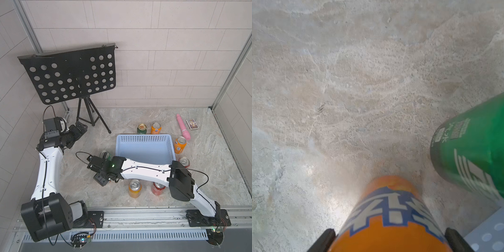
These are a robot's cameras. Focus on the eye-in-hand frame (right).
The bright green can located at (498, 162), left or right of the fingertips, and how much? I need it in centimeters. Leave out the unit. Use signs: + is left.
-4.7
